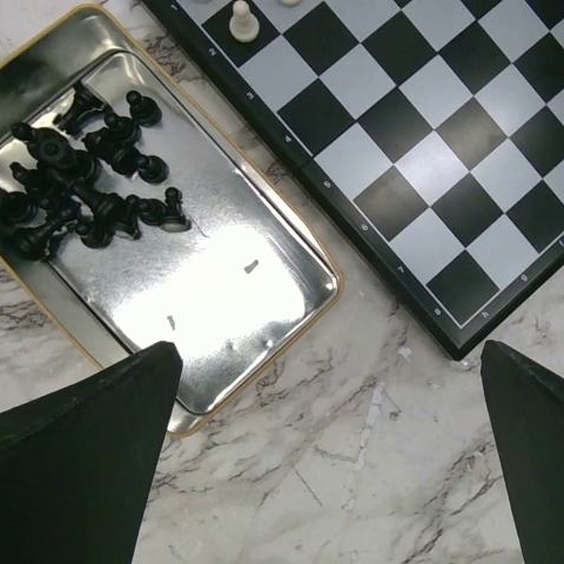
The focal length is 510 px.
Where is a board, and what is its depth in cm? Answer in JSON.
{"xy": [471, 122], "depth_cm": 29.5}
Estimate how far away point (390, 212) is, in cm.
28.9
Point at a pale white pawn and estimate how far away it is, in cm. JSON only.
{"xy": [243, 24], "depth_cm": 27.7}
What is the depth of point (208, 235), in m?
0.292
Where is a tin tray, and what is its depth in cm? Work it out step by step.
Pixel: (219, 288)
Opposite edges: (35, 300), (222, 132)
Size in pixels = √((222 − 35)² + (300 − 132)²) = 251 px
Real size ≈ 13.1 cm
Distance = focal length × real size / size in pixels = 510 × 13.1 / 251 = 26.6 cm
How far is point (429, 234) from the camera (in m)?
0.292
